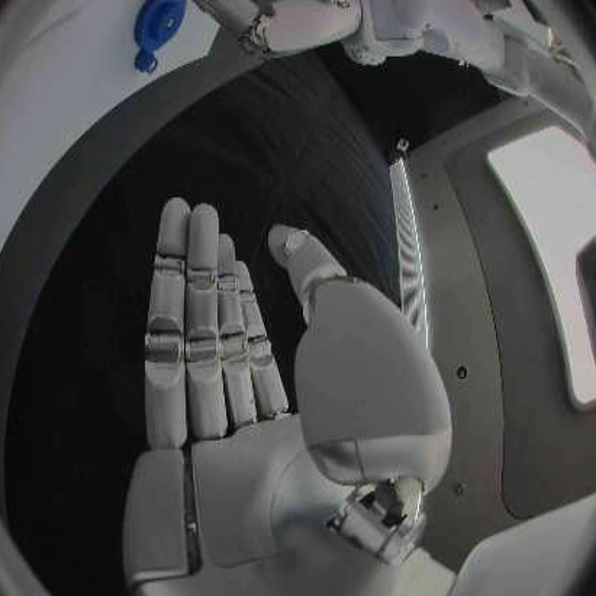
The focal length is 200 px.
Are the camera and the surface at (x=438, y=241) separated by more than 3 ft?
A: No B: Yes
B
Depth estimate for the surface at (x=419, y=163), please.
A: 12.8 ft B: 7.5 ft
B
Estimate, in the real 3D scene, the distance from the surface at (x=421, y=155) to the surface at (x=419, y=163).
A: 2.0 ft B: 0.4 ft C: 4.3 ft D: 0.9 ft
B
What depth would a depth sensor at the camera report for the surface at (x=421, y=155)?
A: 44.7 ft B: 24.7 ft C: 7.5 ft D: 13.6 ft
C
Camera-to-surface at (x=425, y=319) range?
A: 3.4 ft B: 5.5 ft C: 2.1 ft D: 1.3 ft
B
